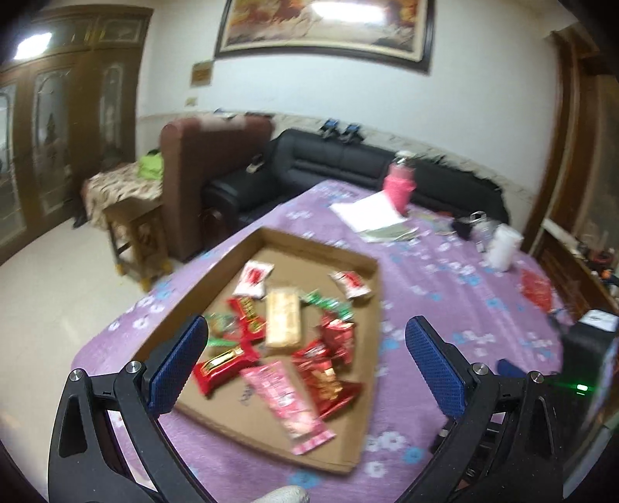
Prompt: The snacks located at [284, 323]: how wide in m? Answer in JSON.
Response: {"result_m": 0.039}

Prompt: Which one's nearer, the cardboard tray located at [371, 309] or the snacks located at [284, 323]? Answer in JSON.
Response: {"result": "snacks"}

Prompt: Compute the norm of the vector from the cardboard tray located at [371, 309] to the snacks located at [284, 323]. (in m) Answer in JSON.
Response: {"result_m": 0.123}

